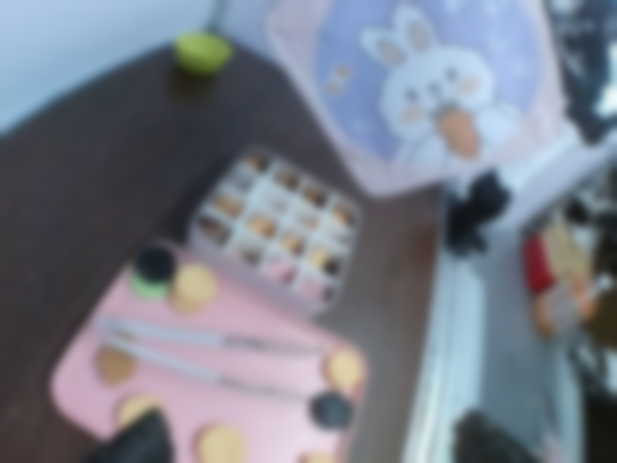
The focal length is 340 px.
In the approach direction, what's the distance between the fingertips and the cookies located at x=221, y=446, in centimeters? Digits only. 12.4
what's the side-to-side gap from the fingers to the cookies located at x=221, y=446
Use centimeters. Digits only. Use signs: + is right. -8.8
